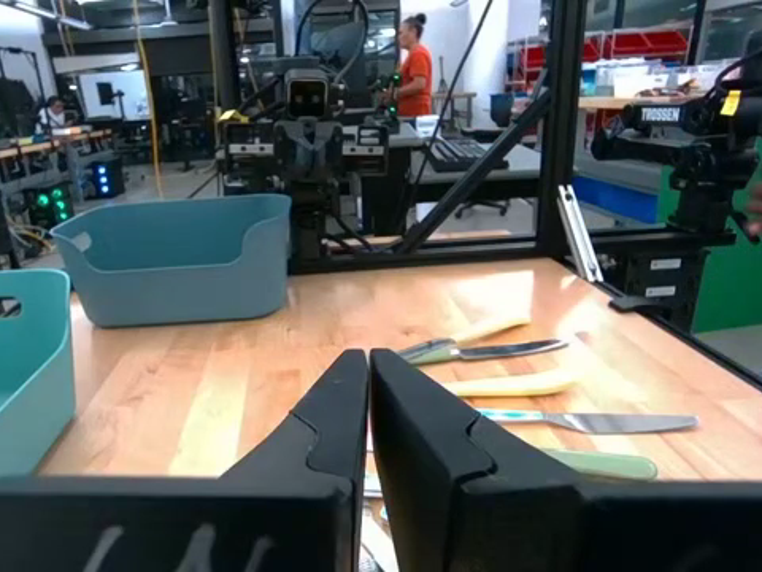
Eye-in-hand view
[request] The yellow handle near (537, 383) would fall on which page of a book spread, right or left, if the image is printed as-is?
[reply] right
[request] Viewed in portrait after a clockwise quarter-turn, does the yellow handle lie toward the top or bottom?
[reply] bottom
